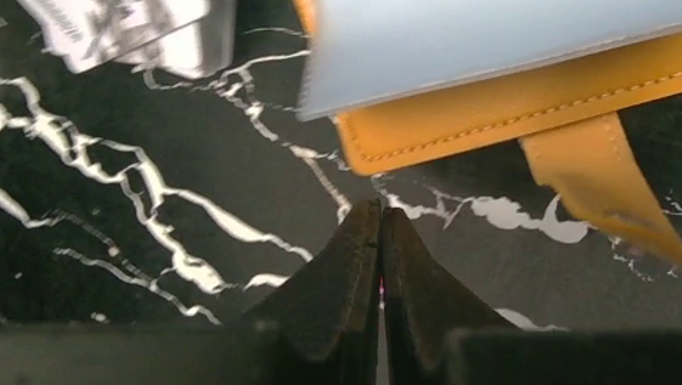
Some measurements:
- Checking: how far is the spot at pixel (291,182) from the spot at pixel (656,15) in centimeters? No need to be exact. Write numbers in words.
- eleven centimetres
- Is the spot at pixel (103,225) more than 50 centimetres from where the picture was taken?
- no
- which one closer to camera, the spot at pixel (656,15) or the spot at pixel (291,182)?
- the spot at pixel (656,15)
- How far does the spot at pixel (457,43) lie from the point of view of this shot in centimeters? No need to be exact. Write numbers in words.
- twelve centimetres
